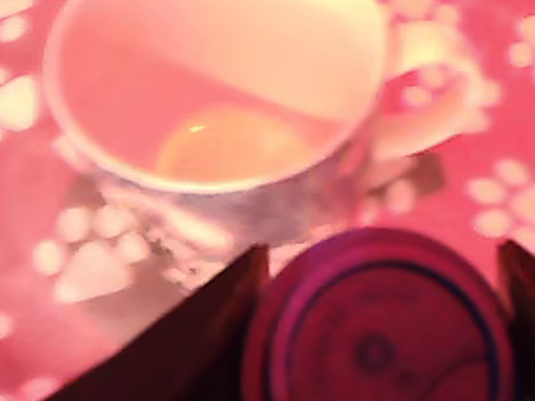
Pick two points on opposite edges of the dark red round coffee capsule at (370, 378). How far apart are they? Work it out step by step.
True size: about 3.3 cm
Endpoints: (244, 378), (514, 378)
Size in the image = 514 - 244 = 270 px
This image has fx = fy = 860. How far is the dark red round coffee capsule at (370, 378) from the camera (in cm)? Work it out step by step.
Distance from the camera = focal length * true size / size in the image = 860 * 3.3 / 270 = 10.5 cm
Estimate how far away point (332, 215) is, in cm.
22.3
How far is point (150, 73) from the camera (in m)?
0.252
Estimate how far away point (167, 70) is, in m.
0.258
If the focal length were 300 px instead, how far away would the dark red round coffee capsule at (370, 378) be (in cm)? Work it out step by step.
Distance from the camera = focal length * true size / size in the image = 300 * 3.3 / 270 = 3.7 cm
